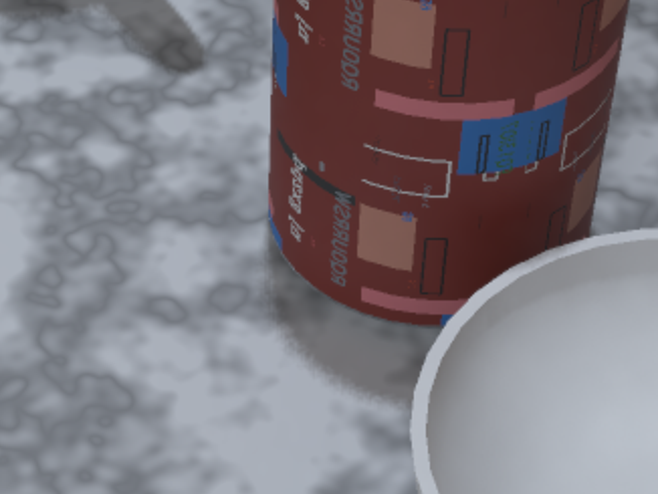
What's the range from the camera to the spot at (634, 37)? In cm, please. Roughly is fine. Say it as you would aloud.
Fifty-nine centimetres
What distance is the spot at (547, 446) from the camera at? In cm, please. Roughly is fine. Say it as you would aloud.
Forty-nine centimetres
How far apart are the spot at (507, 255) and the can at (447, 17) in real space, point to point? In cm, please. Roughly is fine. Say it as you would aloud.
Seven centimetres
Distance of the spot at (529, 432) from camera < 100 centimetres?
Yes
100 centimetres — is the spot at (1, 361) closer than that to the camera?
Yes
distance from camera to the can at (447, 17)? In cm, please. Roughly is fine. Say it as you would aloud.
Forty-five centimetres
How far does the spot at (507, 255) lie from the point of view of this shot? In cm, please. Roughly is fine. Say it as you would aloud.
Fifty centimetres
